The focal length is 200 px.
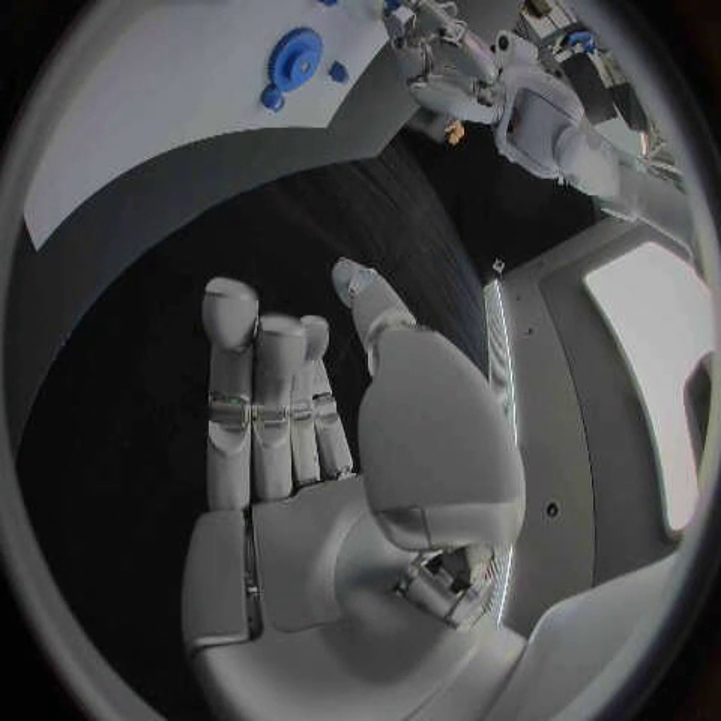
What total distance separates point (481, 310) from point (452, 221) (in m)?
1.004

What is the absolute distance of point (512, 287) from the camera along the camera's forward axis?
204.3 centimetres

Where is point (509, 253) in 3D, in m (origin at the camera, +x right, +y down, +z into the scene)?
(2.059, -1.135, 2.082)

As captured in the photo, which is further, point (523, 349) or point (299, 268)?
point (523, 349)

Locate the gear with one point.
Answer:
(296, 62)

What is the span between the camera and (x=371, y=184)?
3.764 feet

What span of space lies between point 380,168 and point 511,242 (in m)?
1.965

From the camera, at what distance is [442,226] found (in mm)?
1848

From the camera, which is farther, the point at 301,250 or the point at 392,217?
the point at 392,217

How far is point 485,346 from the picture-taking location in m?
1.940

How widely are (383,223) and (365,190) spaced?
20.7 centimetres

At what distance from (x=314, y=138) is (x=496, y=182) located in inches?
103.29

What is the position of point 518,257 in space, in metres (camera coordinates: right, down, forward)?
(2.184, -1.090, 2.042)

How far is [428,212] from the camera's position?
66.22 inches

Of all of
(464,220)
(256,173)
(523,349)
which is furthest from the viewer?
(464,220)

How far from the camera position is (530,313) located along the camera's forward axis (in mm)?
1611

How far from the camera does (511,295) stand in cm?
202.3

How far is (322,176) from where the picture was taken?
86.7cm
